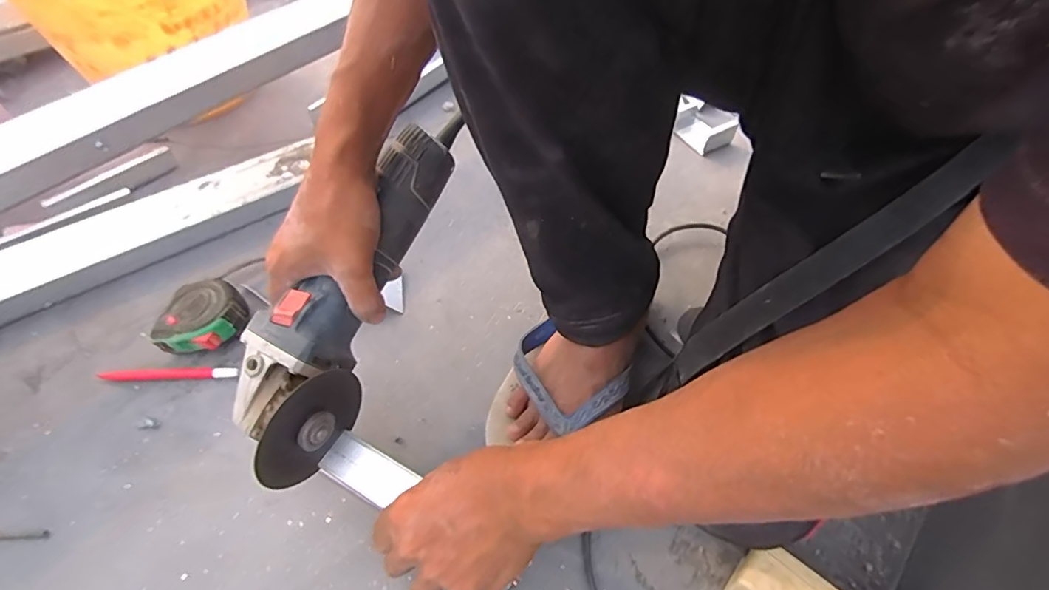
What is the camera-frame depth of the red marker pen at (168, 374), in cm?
51.6
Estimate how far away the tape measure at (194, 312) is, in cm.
53.4
